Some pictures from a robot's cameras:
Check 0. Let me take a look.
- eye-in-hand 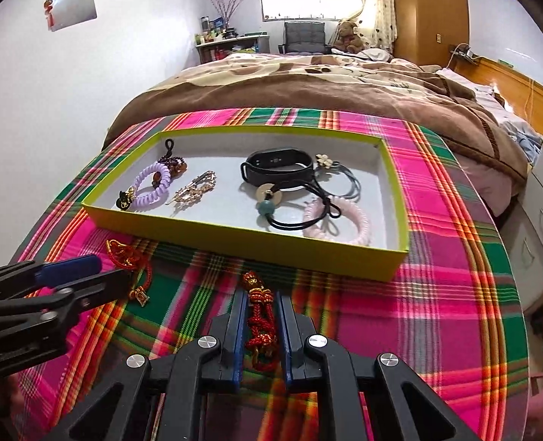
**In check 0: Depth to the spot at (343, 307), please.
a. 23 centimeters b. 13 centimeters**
b

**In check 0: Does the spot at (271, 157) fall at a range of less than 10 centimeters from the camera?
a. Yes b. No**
b

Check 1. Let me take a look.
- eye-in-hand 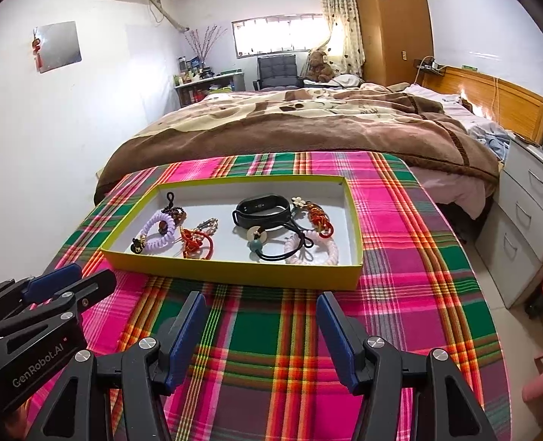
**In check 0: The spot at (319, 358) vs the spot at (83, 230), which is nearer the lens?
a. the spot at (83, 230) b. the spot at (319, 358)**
b

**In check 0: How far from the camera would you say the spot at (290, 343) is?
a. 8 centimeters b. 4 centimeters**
a

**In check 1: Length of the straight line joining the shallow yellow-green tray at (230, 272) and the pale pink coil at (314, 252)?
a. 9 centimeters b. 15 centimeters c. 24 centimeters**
a

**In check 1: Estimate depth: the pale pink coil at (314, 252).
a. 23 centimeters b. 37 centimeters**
a

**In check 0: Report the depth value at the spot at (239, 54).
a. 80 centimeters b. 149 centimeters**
b

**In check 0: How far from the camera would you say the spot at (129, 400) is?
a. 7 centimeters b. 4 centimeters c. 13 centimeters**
b

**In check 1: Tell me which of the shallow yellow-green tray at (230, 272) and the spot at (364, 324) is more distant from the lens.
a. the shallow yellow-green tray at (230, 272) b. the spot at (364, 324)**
a

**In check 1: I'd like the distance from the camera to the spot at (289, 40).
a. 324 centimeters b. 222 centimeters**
b

